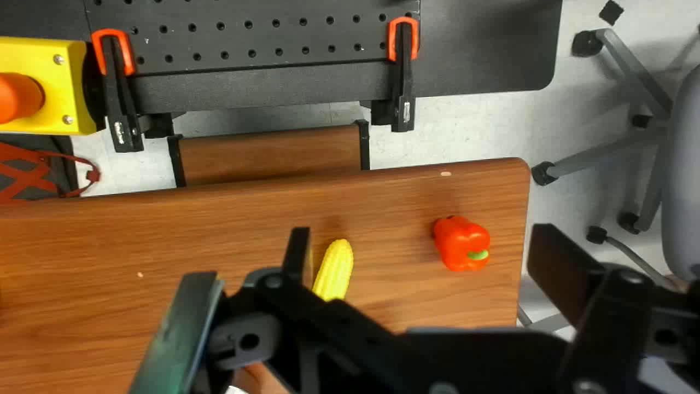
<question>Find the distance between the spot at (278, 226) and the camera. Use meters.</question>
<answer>Maybe 0.40 meters.</answer>
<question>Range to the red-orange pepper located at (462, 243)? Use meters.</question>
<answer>Roughly 0.38 meters.</answer>
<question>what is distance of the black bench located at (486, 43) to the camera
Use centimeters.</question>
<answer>44 centimeters.</answer>
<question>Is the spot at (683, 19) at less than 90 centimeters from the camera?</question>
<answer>nope</answer>
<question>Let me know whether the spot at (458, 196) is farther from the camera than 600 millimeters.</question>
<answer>nope</answer>
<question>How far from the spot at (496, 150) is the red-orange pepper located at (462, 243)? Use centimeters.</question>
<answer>They're about 98 centimeters apart.</answer>
